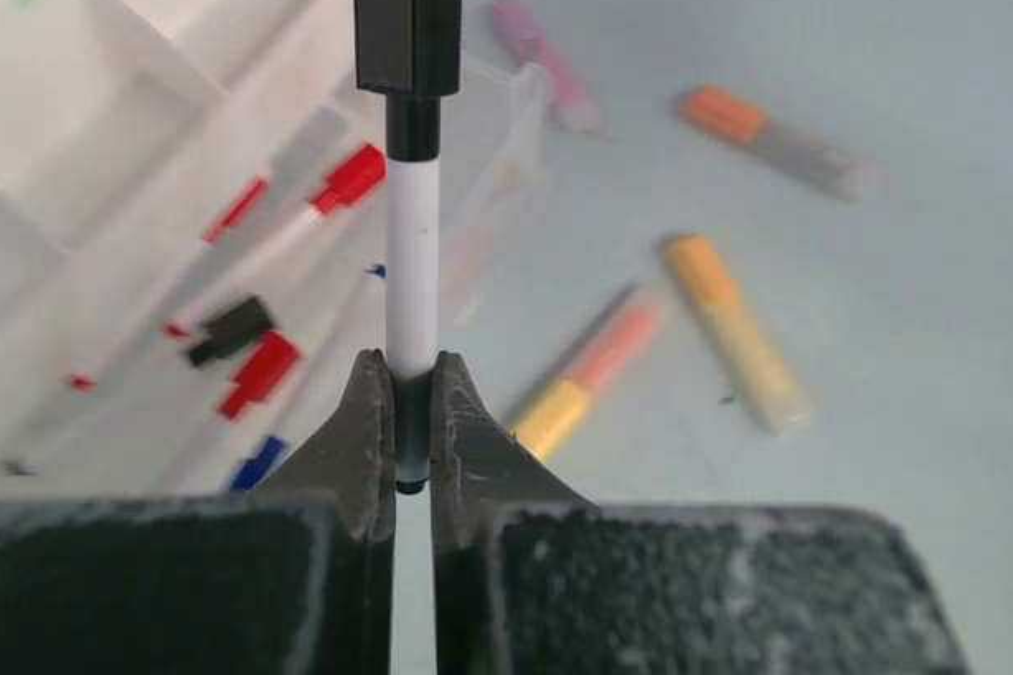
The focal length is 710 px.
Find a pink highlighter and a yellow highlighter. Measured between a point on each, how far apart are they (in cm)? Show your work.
Pink highlighter: at (512, 18), depth: about 47.9 cm
Yellow highlighter: at (764, 378), depth: about 36.1 cm
Difference across the image: about 25.5 cm
Depth difference = 47.9 - 36.1 = 11.8 cm
Total distance = sqrt(difference across the image^2 + depth difference^2) = sqrt(25.5^2 + 11.8^2) = 28.1 cm
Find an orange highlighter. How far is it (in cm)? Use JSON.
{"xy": [546, 423], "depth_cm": 36.0}
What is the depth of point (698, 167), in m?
0.429
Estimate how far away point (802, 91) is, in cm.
44.2
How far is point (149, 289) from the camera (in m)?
0.215
